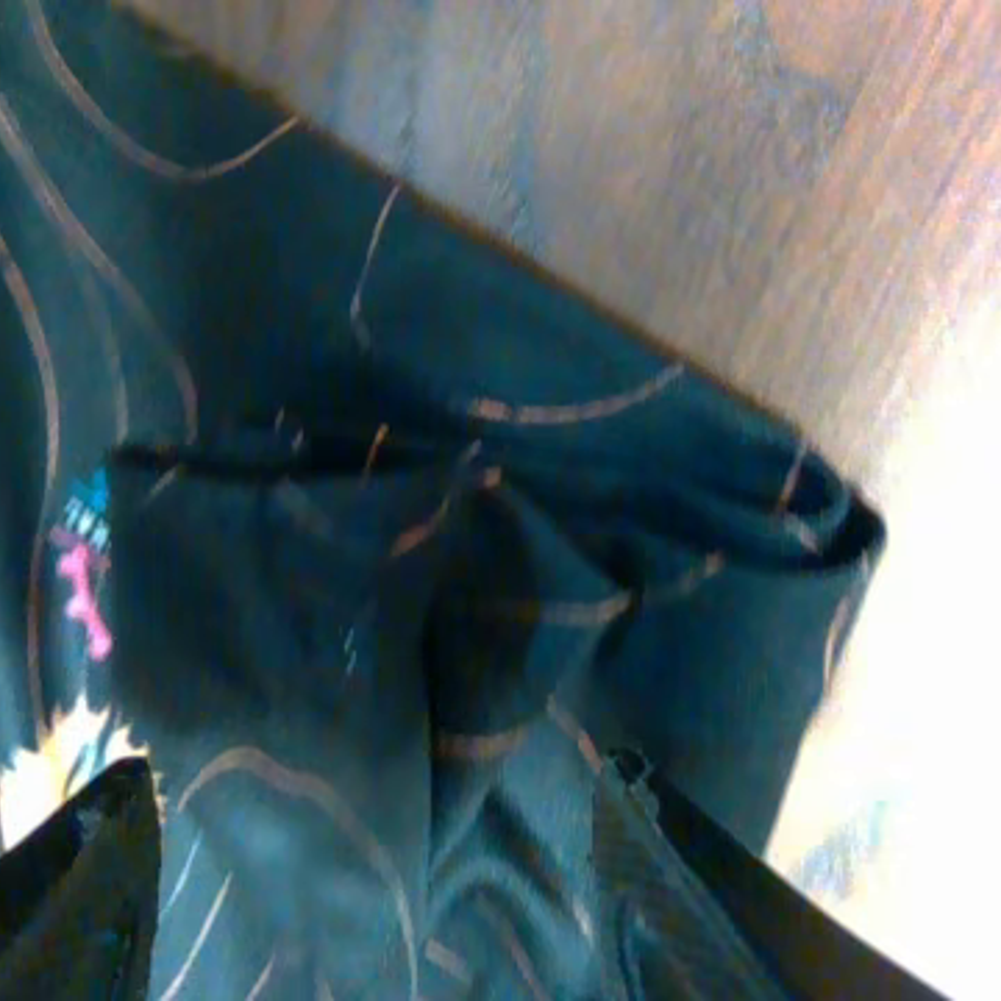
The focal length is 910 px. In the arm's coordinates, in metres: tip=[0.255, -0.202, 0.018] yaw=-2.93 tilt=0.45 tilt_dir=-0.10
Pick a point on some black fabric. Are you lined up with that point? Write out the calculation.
Black fabric: at (59, 449)
Where the gripper would land: (447, 718)
Gap right in the picture: about -0.067 m
Gap up in the picture: about 0.028 m
Picture right, in the arm's axes = (cos(yaw), sin(yaw)) = (cos(-2.93), sin(-2.93)) = (-0.978, -0.210)
Picture up, in the arm's axes = (-sin(yaw), cos(yaw)) = (0.210, -0.978)
Move = gap right * picture right + gap up * picture up = -0.067 * (-0.978, -0.210) + 0.028 * (0.210, -0.978) = (0.071, -0.013) m
Target = tip + move = (0.255, -0.202) + (0.071, -0.013) = (0.326, -0.215) m
Distance to move = sqrt(0.071^2 + (-0.013)^2) = 0.072 m
Lined up (within 0.02 m)? 0.072 >= 0.02, so no
